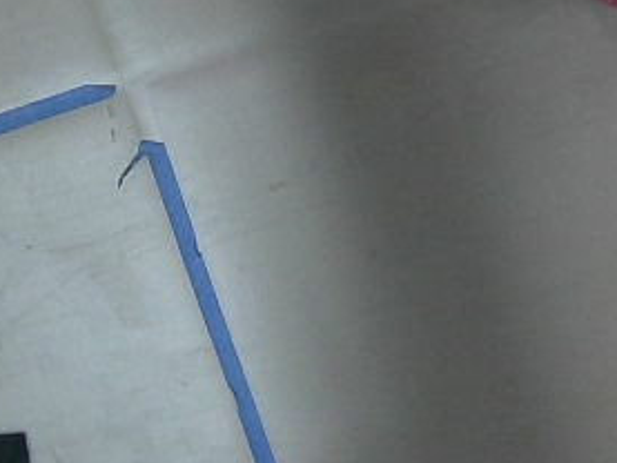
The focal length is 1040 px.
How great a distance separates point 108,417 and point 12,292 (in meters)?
0.084

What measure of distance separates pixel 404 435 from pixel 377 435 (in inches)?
0.56

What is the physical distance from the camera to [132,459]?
0.565m

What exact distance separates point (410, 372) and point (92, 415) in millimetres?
169

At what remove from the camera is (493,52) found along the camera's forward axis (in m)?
0.502

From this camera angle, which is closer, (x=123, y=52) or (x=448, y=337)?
(x=123, y=52)

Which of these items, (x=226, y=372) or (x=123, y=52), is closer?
(x=123, y=52)

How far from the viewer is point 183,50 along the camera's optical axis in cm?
49.4

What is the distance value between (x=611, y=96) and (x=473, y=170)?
0.248 feet

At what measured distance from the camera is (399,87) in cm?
50.6

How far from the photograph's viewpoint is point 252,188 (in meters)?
0.519

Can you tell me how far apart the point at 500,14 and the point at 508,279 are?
0.136m

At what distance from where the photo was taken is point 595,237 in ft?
1.761

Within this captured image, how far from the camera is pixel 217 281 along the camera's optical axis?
53.4 centimetres

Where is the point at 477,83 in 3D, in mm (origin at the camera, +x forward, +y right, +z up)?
(507, 82, 72)

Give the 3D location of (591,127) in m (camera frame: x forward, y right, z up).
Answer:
(0.518, 0.139, 0.051)

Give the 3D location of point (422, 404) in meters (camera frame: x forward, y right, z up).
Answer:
(0.562, 0.059, -0.090)

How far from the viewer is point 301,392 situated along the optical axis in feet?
1.827

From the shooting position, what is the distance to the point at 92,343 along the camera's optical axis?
0.542 m

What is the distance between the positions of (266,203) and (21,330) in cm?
14.4
